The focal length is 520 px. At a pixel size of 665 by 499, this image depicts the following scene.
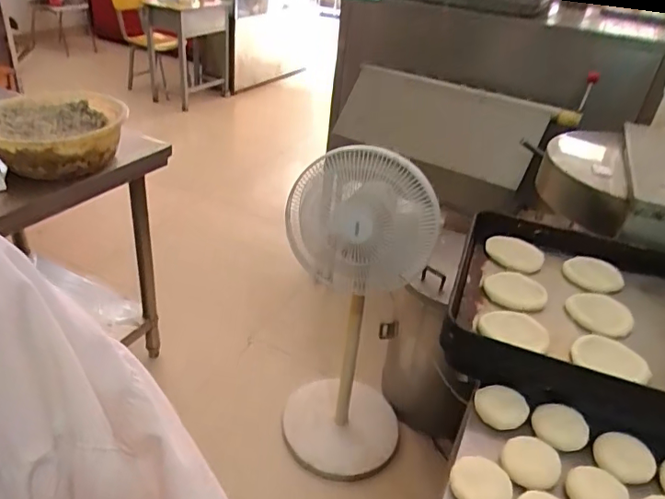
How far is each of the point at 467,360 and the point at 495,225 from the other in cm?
35.2

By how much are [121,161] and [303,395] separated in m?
0.927

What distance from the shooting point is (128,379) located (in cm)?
22.8

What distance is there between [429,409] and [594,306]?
90.3 centimetres

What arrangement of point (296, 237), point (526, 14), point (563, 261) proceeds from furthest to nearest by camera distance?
point (526, 14) → point (296, 237) → point (563, 261)

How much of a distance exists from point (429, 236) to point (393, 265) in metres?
0.116

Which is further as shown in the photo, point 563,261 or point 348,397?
point 348,397

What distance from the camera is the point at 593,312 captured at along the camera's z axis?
853 mm

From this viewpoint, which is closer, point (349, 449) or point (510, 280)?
point (510, 280)

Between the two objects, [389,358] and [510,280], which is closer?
[510,280]

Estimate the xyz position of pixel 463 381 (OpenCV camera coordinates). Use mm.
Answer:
(363, 368, 1459)

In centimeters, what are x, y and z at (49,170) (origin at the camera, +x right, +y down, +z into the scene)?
(-66.3, -18.4, 119.5)

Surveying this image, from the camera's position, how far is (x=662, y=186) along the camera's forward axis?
105.9 cm

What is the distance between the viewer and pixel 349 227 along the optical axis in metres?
1.116

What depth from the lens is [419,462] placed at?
158.1 cm

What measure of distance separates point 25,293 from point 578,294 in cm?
87.1

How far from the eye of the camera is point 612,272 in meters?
0.926

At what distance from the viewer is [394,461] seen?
1.566m

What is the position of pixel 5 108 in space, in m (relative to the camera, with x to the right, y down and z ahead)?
(-0.846, -0.364, 1.316)

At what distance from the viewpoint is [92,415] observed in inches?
8.37

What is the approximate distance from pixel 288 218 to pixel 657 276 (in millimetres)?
734

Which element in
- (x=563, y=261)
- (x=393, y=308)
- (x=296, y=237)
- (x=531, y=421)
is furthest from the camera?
(x=393, y=308)

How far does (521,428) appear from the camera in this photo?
0.694m
